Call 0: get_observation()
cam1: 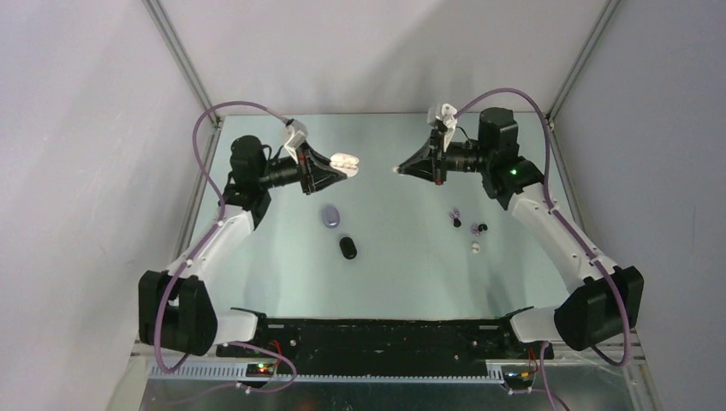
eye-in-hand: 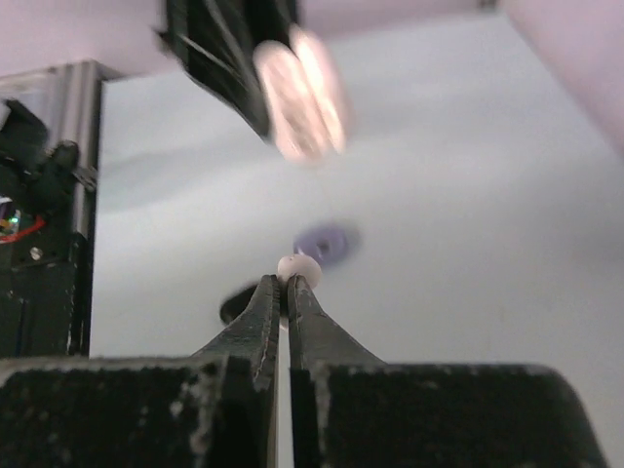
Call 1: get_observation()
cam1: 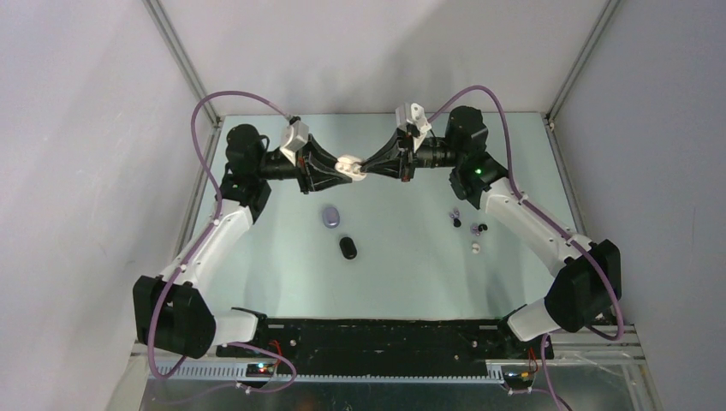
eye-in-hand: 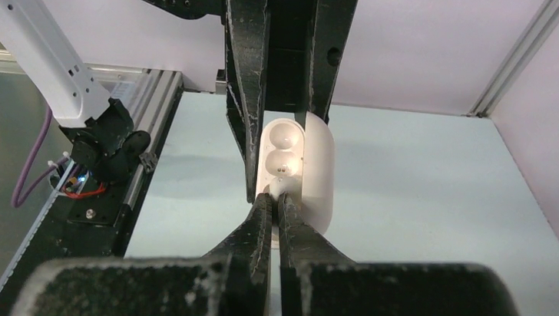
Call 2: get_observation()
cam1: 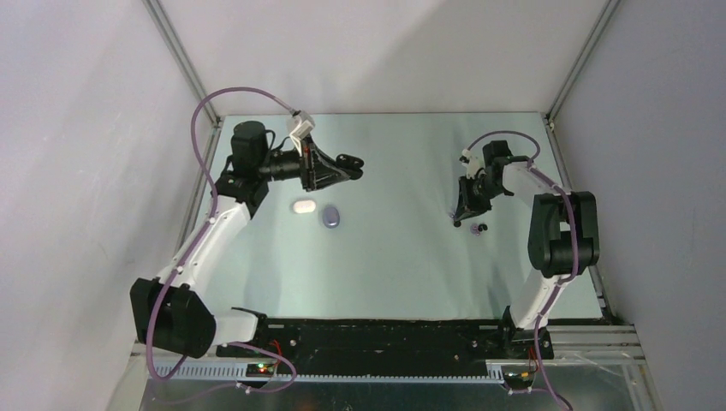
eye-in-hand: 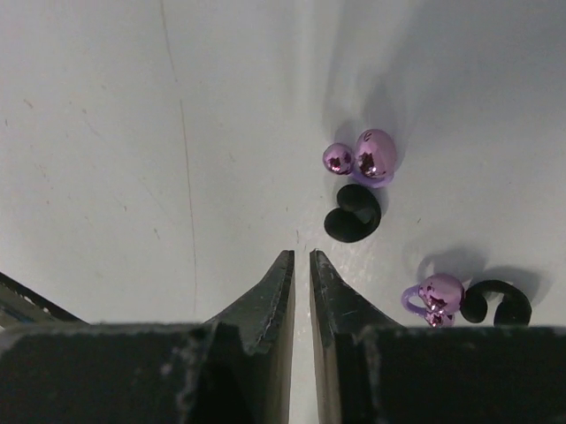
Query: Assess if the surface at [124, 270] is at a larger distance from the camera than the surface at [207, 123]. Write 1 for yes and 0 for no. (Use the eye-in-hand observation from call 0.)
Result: 0
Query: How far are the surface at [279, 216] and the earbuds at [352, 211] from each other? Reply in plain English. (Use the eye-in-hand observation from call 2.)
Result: Taking depth into account, the surface at [279, 216] and the earbuds at [352, 211] are 0.044 meters apart.
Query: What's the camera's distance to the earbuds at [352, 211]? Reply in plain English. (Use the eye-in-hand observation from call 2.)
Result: The distance between the lens and the earbuds at [352, 211] is 0.163 meters.
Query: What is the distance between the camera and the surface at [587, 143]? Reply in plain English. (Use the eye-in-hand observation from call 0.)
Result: Along the camera's viewing axis, the surface at [587, 143] is 0.595 meters out.
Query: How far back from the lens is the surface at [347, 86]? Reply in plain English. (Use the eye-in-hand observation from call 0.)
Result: The surface at [347, 86] is at a depth of 0.667 meters.
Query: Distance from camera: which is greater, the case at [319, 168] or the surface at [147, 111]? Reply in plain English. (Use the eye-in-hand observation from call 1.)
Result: Depth comparison of the case at [319, 168] and the surface at [147, 111]: the farther is the surface at [147, 111].
